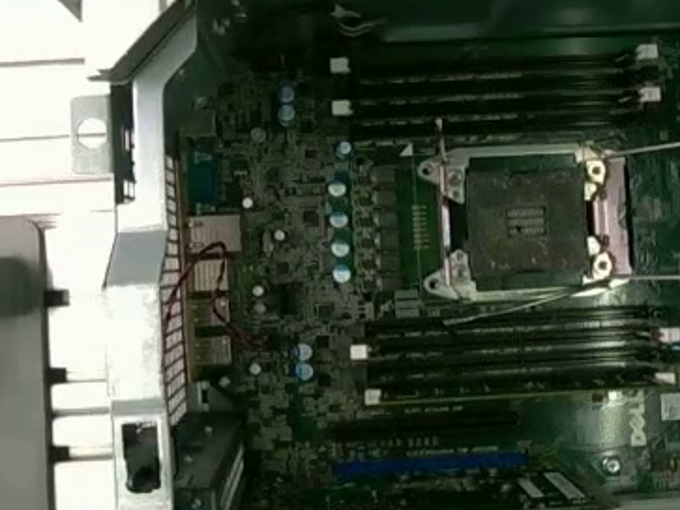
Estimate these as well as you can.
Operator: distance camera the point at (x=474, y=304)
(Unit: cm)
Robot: 36.4 cm
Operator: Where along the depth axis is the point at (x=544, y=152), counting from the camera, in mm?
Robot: 365 mm
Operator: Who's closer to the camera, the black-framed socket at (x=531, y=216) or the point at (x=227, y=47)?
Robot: the point at (x=227, y=47)
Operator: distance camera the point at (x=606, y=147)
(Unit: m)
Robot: 0.365 m
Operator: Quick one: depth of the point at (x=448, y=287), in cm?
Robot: 36.3 cm
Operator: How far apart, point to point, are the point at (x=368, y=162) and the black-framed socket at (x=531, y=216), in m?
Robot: 0.084 m
